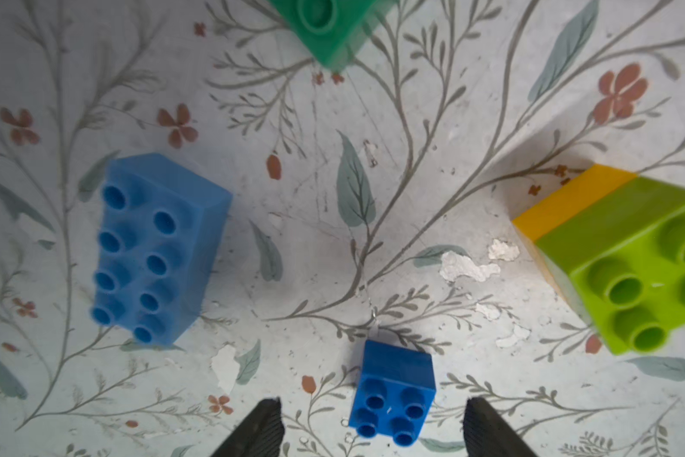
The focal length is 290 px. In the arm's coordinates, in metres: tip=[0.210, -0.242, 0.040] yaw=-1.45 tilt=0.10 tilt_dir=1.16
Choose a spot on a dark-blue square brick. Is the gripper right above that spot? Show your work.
Dark-blue square brick: at (393, 396)
Spot straight below the gripper: (386, 351)
Offset right in the picture ≈ 0.004 m
Offset up in the picture ≈ -0.014 m
Picture right, in the arm's axes = (cos(yaw), sin(yaw)) = (cos(-1.45), sin(-1.45)) = (0.121, -0.993)
Picture up, in the arm's axes = (-sin(yaw), cos(yaw)) = (0.993, 0.121)
Move = offset right × picture right + offset up × picture up = 0.004 × (0.121, -0.993) + (-0.014) × (0.993, 0.121) = (-0.013, -0.006) m
Goal = tip + move = (0.210, -0.242) + (-0.013, -0.006) = (0.197, -0.248) m
Length of the move = √((-0.013)² + (-0.006)²) = 0.014 m
Lined up (within 0.02 m)? 0.014 < 0.02, so yes
